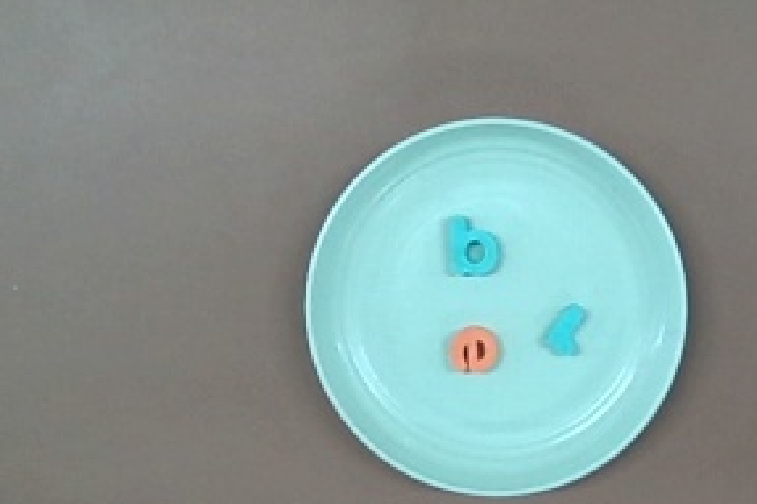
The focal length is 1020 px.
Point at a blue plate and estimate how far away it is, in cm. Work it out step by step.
Pixel: (499, 225)
Edge pixels: (307, 307), (687, 307)
Apparent size = 687 - 307 = 380 px
Actual size ≈ 19.8 cm
Distance = focal length × actual size / apparent size = 1020 × 19.8 / 380 = 53.1 cm
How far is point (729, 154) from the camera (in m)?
0.54
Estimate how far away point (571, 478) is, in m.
0.54
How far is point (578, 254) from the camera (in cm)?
54.3
